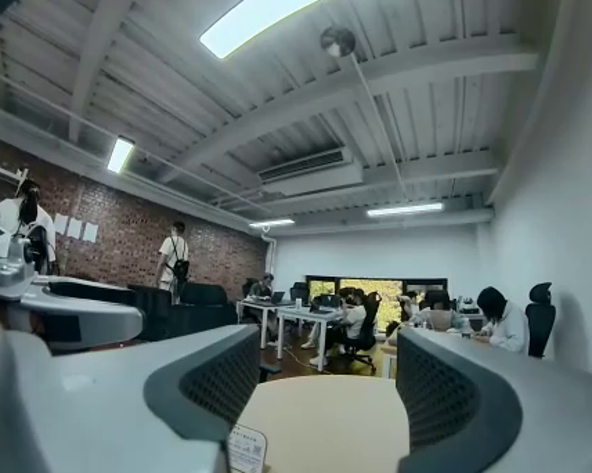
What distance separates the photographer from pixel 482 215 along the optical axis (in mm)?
2586

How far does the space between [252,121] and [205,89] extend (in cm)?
58.9

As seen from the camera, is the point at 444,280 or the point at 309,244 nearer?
the point at 444,280

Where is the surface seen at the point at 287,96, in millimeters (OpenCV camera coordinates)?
(-117, -1300, 1732)

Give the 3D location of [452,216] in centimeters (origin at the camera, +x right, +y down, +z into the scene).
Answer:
(260.8, -32.7, 289.7)

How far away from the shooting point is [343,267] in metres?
4.694

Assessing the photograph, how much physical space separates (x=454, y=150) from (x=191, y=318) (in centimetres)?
319.5

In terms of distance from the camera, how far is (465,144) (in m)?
1.897

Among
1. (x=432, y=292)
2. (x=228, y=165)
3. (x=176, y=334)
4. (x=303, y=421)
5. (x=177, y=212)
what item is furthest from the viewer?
(x=177, y=212)

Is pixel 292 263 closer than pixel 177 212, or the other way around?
pixel 177 212

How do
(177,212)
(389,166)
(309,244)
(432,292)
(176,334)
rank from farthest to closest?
(309,244), (177,212), (389,166), (432,292), (176,334)

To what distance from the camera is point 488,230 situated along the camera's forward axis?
2.700 meters

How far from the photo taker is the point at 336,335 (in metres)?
2.672

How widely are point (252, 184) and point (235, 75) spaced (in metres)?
2.306

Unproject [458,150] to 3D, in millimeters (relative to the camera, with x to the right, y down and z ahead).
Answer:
(2000, -1091, 2016)

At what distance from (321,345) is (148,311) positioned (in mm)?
1958

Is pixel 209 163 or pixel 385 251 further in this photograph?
pixel 385 251

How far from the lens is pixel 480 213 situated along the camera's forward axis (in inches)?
102.33

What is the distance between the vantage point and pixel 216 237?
4.876m

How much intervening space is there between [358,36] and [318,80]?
1.663 ft

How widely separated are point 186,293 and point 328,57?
206.1 centimetres

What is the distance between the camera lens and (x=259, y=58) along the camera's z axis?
143.0cm

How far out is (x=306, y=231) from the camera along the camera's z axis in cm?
476.0
